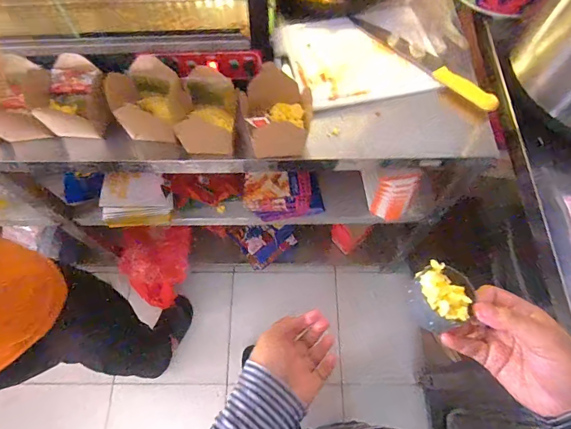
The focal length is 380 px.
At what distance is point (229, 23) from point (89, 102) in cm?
30.1

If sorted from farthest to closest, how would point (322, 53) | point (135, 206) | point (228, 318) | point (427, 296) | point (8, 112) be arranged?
point (228, 318), point (135, 206), point (322, 53), point (8, 112), point (427, 296)

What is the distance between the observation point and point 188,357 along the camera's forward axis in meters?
1.416

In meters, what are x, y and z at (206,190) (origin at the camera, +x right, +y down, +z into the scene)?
(-0.204, -0.062, 0.969)

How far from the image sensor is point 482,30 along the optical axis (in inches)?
34.62

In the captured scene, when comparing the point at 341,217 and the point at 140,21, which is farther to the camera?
the point at 341,217

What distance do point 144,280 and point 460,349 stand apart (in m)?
1.204

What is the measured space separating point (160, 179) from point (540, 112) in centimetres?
84.8

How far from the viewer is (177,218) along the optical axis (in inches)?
38.80

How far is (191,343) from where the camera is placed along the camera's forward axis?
4.686ft

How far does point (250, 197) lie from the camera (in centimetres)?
96.6

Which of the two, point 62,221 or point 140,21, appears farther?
point 62,221

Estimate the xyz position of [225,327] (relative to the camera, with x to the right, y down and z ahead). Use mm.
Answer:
(-235, 444, 1480)

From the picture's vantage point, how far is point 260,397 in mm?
356

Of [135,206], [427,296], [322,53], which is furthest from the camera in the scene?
[135,206]

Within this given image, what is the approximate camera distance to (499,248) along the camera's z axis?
87.5cm

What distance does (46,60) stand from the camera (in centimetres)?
71.7

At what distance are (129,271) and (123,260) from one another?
1.77 inches

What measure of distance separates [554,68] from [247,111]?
1.872 feet

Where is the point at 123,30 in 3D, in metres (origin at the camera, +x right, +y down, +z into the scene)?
(-0.300, -0.342, 0.688)

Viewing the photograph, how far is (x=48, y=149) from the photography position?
0.778 m

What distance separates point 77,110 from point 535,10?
37.97 inches

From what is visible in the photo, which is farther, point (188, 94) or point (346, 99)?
point (346, 99)
